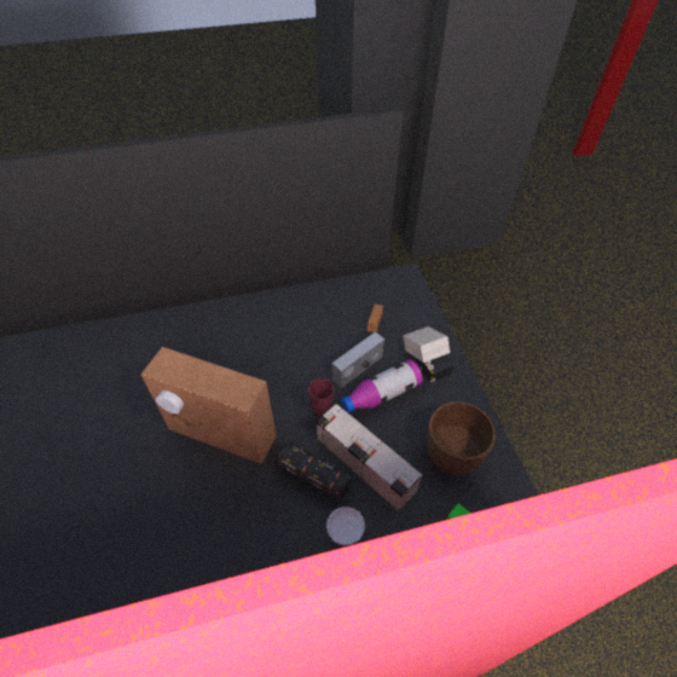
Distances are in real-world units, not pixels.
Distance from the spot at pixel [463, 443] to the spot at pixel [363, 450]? 21.2 centimetres.
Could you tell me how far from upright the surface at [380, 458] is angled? 90 degrees.
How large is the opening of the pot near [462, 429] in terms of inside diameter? 10.9 centimetres.
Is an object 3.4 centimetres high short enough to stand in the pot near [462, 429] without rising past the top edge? Yes.
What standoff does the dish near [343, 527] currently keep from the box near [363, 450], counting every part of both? 5.5 centimetres.
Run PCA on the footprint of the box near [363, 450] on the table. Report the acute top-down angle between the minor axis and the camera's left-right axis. 46 degrees.
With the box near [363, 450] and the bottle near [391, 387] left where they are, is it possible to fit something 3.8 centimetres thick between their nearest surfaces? No.
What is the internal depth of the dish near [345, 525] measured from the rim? 1.5 centimetres.
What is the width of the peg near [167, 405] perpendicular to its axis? 4.5 centimetres.
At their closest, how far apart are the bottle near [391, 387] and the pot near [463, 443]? 8.8 centimetres.
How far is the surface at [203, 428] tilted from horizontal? 89 degrees.
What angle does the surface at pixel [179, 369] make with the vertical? 90 degrees.
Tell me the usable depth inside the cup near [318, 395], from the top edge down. 6.8 centimetres.
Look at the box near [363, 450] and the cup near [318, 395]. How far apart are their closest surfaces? 1.8 centimetres.
